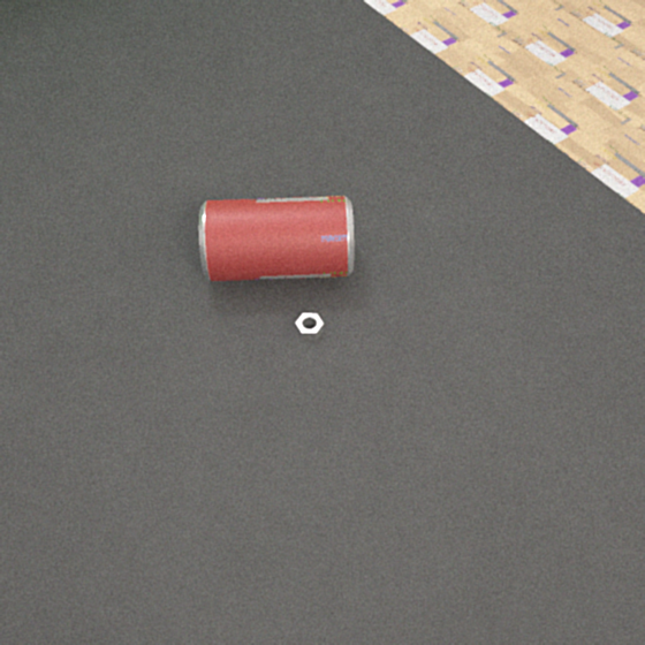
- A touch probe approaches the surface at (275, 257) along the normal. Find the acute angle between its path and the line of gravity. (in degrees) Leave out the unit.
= 69
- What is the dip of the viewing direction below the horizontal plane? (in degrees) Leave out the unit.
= 54
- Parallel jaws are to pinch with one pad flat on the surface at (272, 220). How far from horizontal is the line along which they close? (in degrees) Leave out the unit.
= 74
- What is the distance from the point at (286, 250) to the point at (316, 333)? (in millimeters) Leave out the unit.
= 70
